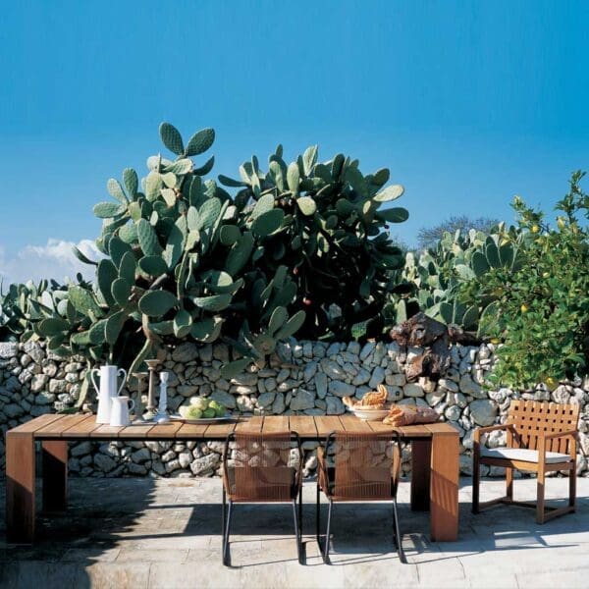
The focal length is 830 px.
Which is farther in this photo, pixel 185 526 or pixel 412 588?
pixel 185 526

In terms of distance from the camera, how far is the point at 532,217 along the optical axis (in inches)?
336

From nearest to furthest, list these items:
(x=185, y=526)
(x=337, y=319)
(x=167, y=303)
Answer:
(x=185, y=526)
(x=167, y=303)
(x=337, y=319)

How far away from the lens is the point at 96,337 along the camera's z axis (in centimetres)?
807

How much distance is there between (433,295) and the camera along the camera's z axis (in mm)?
10375

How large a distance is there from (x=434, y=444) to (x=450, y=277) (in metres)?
4.31

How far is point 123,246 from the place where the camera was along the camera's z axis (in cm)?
798

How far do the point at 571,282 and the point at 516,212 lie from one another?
1.07 meters

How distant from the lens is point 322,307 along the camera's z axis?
977 centimetres

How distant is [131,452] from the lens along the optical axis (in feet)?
27.4

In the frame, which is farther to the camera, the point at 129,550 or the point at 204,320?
the point at 204,320

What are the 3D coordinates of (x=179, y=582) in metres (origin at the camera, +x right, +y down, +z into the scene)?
(-0.70, 1.76, 5.06)

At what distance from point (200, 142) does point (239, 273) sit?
161 cm

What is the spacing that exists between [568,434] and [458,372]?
190 cm

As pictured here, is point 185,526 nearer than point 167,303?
Yes

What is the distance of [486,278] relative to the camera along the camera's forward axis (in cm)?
870

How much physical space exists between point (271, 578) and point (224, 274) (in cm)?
339

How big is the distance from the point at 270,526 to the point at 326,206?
4223 millimetres

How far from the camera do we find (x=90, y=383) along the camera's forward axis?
835 centimetres

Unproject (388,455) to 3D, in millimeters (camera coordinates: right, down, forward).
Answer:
(611, 1045, 5402)

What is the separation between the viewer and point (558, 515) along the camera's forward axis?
6.59 m

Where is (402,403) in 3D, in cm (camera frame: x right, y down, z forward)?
(110, 111, 842)

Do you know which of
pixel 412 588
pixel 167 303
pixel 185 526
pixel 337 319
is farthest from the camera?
pixel 337 319
